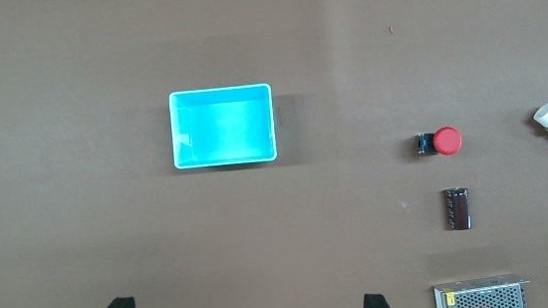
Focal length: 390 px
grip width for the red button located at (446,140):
1.5 inches
